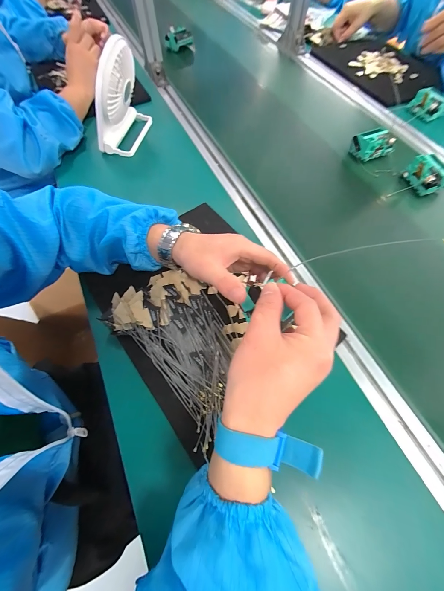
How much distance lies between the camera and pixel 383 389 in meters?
0.314

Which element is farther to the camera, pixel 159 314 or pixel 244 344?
pixel 159 314

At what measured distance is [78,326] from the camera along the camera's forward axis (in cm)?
99.2

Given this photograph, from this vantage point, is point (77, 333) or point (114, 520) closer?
point (114, 520)

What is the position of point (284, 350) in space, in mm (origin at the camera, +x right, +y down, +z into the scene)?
(45, 40, 175)

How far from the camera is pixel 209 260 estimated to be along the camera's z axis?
26.0 centimetres

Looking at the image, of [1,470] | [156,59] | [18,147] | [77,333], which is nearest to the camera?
[1,470]

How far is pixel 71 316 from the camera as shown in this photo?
977 millimetres

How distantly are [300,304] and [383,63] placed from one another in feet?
2.970

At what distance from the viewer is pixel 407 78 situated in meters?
0.664

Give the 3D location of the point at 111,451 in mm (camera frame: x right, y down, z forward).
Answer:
(-171, 242, 374)

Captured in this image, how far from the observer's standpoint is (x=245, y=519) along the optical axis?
0.156 metres

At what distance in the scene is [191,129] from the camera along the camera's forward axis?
578 millimetres

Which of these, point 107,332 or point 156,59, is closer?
point 107,332

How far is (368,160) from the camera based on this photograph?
512 mm

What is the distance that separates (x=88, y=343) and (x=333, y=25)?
4.559 ft

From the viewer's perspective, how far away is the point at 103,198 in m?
0.330

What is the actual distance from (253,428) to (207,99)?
0.931 meters

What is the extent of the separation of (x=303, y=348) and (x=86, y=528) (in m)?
0.426

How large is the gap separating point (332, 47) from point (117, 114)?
27.80 inches

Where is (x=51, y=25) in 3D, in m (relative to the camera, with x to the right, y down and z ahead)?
(-0.463, -0.732, 0.656)

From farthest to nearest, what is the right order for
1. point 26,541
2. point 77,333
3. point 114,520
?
point 77,333 → point 114,520 → point 26,541

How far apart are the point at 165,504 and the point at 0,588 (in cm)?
12.8
